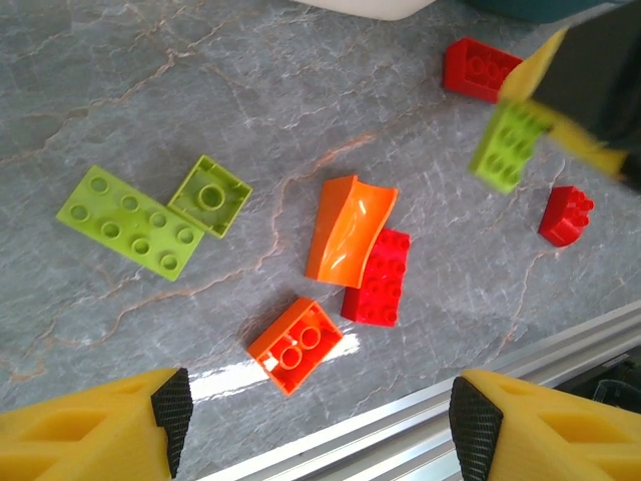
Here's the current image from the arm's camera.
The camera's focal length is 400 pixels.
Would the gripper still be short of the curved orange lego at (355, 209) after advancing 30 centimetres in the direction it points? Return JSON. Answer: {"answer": false}
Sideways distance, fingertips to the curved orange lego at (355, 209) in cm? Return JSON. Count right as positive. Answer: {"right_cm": 2}
